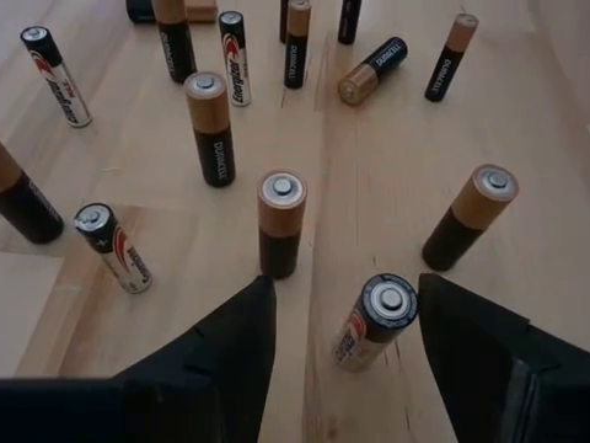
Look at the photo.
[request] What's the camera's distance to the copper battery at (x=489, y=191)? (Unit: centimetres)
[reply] I'd estimate 11.8 centimetres.
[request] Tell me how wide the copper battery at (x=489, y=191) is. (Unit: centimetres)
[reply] Approximately 1.4 centimetres.
